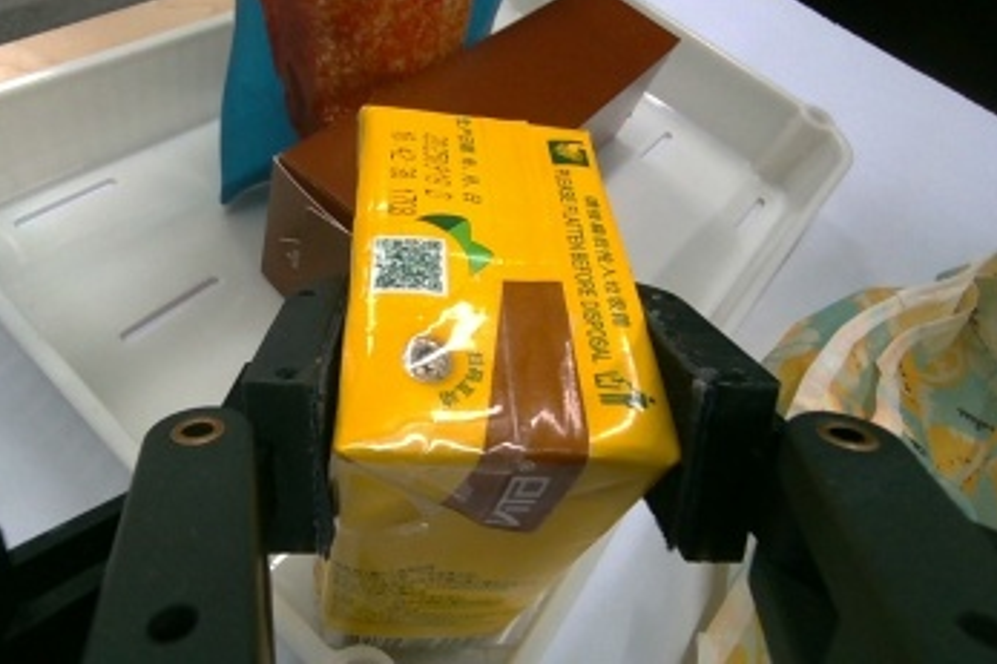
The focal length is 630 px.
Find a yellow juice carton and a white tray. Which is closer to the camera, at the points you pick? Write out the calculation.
Yellow juice carton: at (504, 444), depth ~ 7.4 cm
White tray: at (41, 188), depth ~ 20.6 cm
Compare the depths: 7.4 < 20.6
Closer to the camera: yellow juice carton
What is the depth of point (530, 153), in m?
0.11
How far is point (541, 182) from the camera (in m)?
0.10
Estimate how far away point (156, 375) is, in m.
0.18
